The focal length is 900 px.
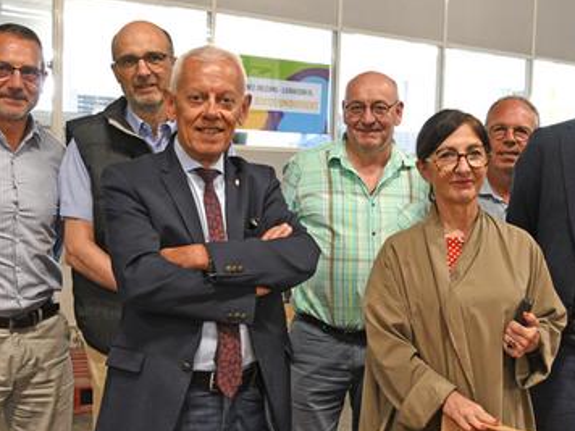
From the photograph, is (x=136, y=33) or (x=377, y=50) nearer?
(x=136, y=33)

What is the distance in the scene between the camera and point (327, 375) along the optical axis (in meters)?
2.98

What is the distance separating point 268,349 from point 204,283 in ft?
0.86

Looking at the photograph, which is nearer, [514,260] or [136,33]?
[514,260]

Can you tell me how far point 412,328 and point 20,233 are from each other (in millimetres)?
1143

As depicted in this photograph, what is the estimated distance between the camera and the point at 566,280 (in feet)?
8.04

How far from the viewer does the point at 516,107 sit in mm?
3565

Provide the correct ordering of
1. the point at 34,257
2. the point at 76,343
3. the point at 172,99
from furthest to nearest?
the point at 76,343, the point at 34,257, the point at 172,99

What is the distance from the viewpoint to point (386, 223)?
9.83 ft

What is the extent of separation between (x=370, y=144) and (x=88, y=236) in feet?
3.21

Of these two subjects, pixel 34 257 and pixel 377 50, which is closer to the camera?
pixel 34 257

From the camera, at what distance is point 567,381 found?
2464mm

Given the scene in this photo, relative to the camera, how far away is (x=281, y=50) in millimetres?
7785

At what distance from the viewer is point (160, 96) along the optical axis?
287 centimetres

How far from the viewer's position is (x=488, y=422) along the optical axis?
7.17 feet

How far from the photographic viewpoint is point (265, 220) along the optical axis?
2.28 m

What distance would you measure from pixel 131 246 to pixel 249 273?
273mm

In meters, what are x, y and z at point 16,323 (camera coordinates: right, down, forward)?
(-0.77, 0.31, 2.60)

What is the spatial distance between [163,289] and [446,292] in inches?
29.4

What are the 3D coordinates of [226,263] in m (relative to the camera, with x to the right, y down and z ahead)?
(-0.14, 0.11, 2.03)

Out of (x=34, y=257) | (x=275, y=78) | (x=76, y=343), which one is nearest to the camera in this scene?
(x=34, y=257)

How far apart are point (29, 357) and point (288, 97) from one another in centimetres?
544

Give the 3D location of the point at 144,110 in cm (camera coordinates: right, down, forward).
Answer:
(-44, -33, 286)
